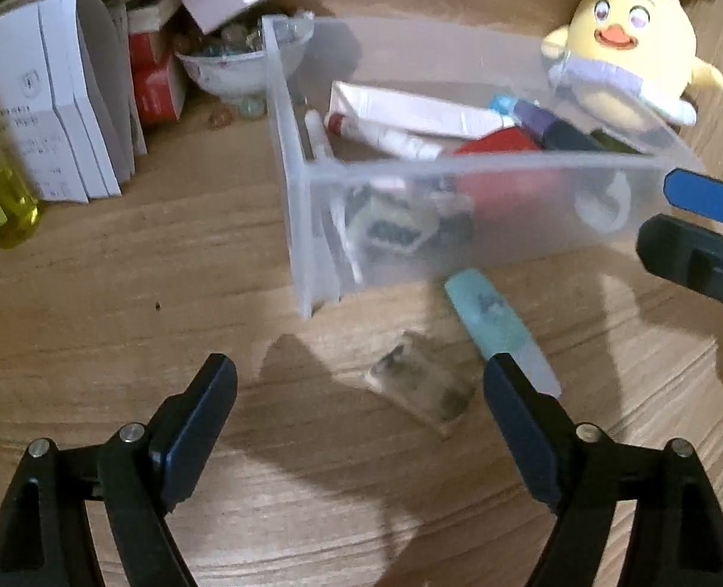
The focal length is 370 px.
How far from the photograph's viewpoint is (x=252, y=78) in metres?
0.205

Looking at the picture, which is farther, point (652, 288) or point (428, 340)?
point (652, 288)

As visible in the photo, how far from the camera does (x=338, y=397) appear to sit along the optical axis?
137mm

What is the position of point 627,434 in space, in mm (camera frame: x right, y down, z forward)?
(128, 72, 131)

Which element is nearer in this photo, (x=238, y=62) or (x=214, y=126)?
(x=238, y=62)

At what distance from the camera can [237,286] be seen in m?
0.160

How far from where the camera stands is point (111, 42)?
12.9 cm

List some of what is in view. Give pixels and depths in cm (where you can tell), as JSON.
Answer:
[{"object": "teal tube", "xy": [497, 328], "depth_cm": 14.4}, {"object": "clear plastic bin", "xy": [479, 199]}, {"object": "small clear packet", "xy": [420, 387]}]

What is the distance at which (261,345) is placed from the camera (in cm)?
14.6

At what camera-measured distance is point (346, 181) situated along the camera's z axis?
0.309 feet

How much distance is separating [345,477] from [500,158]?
12.3cm

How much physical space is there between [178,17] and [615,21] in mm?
384

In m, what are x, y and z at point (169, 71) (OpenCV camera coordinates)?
(-0.128, -0.143, 0.182)

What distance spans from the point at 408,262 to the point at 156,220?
0.457 feet

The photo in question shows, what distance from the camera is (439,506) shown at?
11.7cm

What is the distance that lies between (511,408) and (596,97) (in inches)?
10.80

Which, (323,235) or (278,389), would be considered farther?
(278,389)

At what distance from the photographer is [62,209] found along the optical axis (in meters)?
0.174
